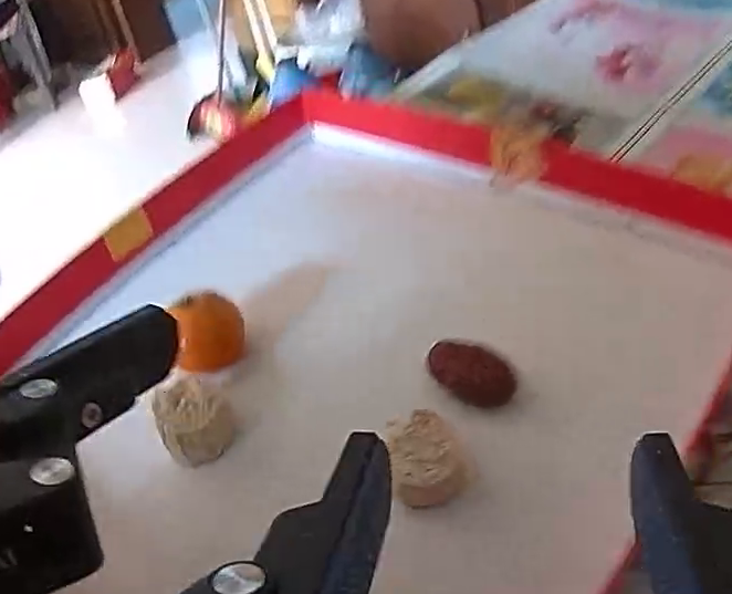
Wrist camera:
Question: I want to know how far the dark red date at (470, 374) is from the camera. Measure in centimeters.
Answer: 21.2 centimetres.

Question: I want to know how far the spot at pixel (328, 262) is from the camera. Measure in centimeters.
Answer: 29.2 centimetres.

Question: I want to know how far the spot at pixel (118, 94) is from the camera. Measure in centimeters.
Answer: 314.4 centimetres.

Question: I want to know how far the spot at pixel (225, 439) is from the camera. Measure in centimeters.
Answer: 22.9 centimetres.

